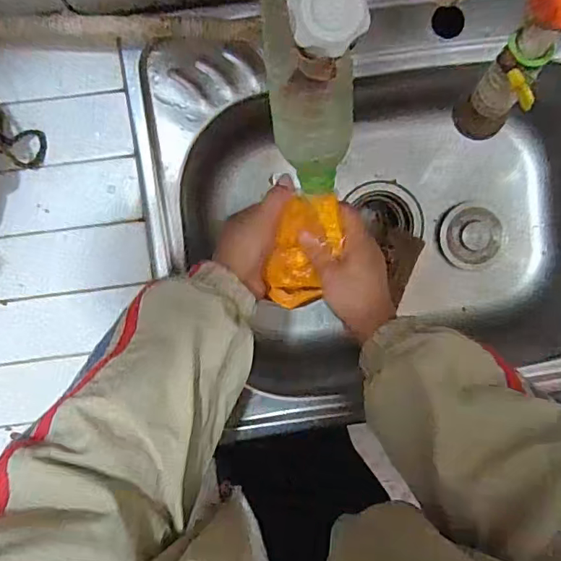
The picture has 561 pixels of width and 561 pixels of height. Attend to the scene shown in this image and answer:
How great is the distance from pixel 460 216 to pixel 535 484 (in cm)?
40.1

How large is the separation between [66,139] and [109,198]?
67 mm

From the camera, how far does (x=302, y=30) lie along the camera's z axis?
27.3 cm

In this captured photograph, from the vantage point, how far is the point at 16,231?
49.3cm

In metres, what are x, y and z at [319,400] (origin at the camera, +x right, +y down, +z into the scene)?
(0.039, 0.119, 0.524)

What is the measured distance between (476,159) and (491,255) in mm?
120

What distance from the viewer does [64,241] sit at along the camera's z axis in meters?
0.497

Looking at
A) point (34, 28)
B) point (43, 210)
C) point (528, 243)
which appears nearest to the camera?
point (34, 28)

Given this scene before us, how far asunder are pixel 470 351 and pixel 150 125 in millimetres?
342

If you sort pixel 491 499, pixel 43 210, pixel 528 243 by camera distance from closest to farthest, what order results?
1. pixel 491 499
2. pixel 43 210
3. pixel 528 243

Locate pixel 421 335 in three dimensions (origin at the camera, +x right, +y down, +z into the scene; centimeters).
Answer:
(10.5, 4.1, 39.2)

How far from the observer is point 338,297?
463 mm

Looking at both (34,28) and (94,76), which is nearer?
(34,28)

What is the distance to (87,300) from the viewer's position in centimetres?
50.5

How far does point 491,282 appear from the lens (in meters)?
0.660

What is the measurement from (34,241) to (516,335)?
562 mm

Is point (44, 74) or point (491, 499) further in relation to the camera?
point (44, 74)

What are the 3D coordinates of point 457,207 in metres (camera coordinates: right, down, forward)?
(0.224, -0.093, 0.654)

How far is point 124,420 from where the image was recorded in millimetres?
339

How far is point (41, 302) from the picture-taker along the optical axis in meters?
0.504

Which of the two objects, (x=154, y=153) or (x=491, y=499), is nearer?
(x=491, y=499)

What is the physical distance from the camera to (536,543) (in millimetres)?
300

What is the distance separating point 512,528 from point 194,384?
0.708ft
